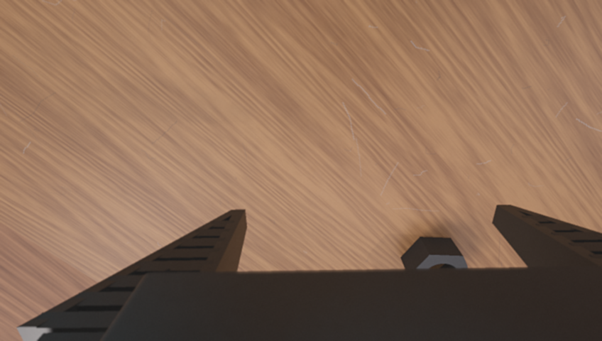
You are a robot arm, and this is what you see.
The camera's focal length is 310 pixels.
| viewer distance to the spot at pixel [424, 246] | 17.6 centimeters. |
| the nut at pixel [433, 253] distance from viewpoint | 17.0 centimeters. |
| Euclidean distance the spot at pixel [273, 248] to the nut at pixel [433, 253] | 9.3 centimeters. |
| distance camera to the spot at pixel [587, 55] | 14.2 centimeters. |
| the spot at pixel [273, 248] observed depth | 19.2 centimeters. |
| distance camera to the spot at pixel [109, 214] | 18.5 centimeters. |
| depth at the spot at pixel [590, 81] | 14.6 centimeters. |
